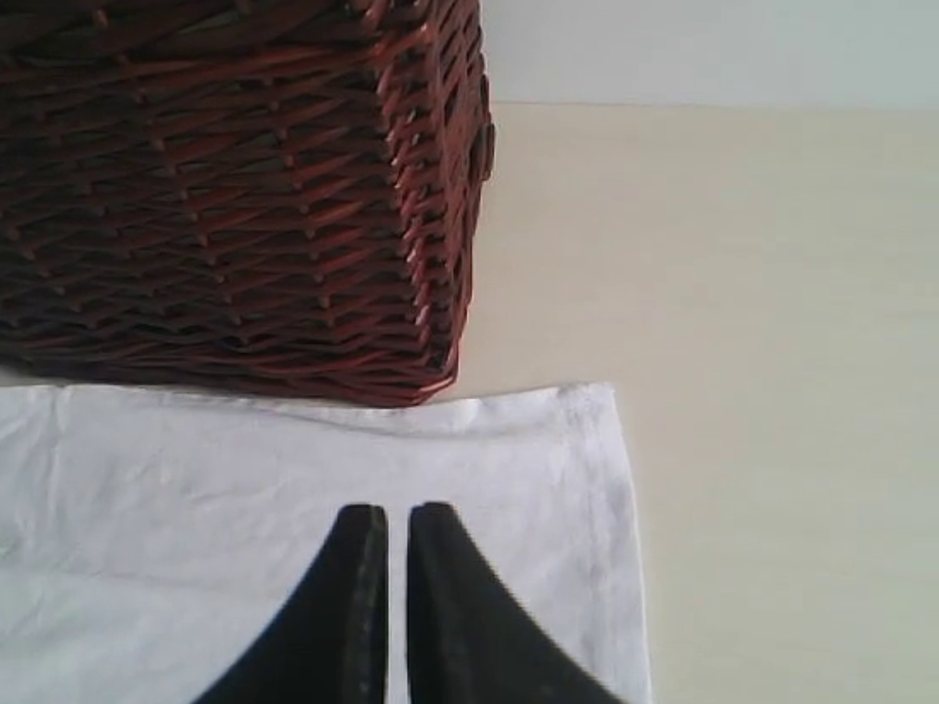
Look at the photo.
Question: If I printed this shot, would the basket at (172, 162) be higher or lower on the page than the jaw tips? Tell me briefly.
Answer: In the shot, the basket at (172, 162) appears higher than the jaw tips.

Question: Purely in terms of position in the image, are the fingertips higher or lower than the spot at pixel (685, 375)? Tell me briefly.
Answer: In the image, the fingertips appear lower than the spot at pixel (685, 375).

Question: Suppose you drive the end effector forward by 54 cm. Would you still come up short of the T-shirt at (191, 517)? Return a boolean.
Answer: False

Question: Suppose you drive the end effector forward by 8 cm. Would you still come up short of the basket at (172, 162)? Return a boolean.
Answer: True

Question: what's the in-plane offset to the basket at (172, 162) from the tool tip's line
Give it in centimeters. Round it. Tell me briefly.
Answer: Just 8 cm left and 2 cm up.

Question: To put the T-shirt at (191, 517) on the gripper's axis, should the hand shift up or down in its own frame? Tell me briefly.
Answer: Shift down.

